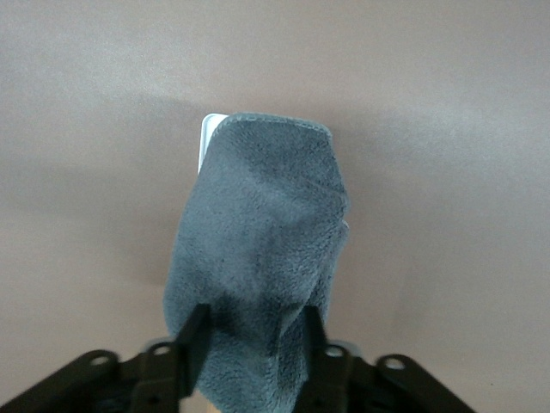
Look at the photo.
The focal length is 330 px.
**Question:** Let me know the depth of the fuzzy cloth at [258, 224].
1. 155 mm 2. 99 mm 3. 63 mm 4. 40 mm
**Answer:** 1

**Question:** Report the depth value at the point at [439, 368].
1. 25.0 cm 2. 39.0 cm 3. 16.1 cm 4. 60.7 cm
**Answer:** 2

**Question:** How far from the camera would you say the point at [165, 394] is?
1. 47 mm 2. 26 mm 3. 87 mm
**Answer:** 3

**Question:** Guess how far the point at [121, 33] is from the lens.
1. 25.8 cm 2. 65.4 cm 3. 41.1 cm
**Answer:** 1

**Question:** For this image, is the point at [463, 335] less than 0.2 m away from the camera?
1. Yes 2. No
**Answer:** 2

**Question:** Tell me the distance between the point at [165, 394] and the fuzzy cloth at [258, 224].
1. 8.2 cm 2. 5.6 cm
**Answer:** 1

